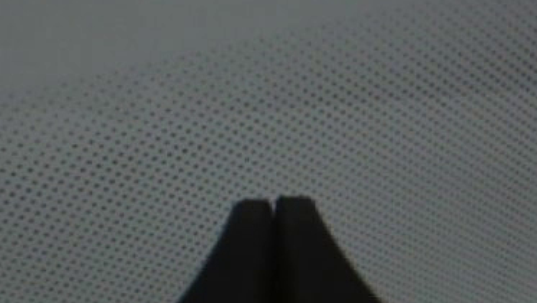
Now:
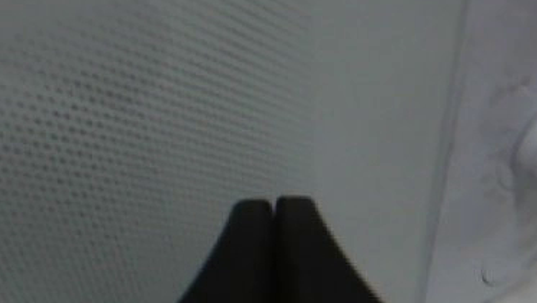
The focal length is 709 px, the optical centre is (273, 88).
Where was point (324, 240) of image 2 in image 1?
on the gripper
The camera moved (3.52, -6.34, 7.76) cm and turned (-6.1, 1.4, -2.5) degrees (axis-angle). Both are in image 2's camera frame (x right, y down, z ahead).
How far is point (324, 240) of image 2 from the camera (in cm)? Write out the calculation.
In image 1: it moves with the camera, so can't triangulate
Estimated depth ~ 10.2 cm
